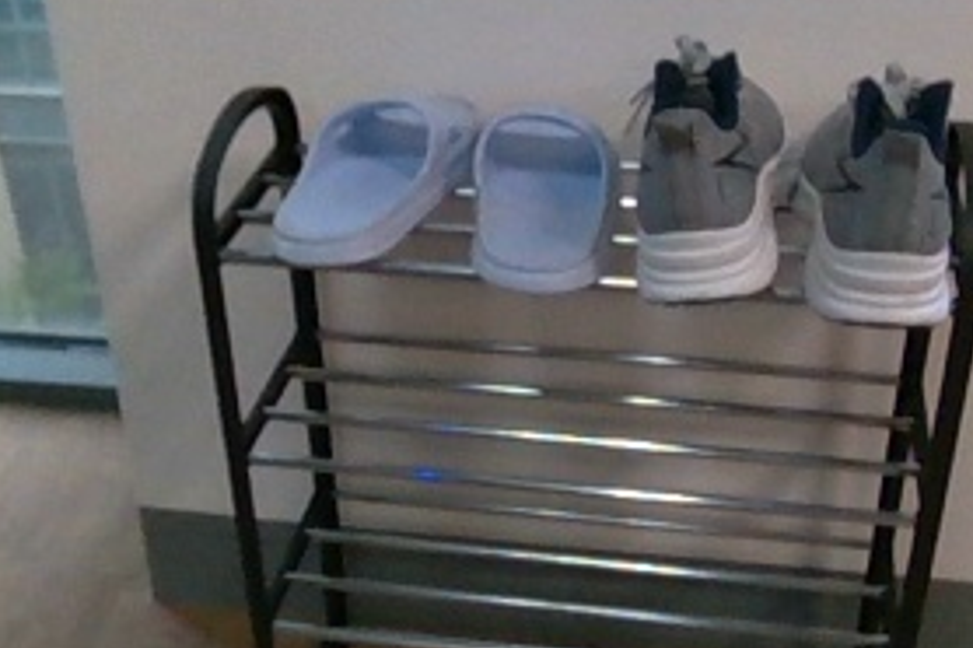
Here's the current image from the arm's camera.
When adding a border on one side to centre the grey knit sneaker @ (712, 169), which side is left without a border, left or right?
Left.
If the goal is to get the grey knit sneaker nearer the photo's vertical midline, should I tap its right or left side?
Right.
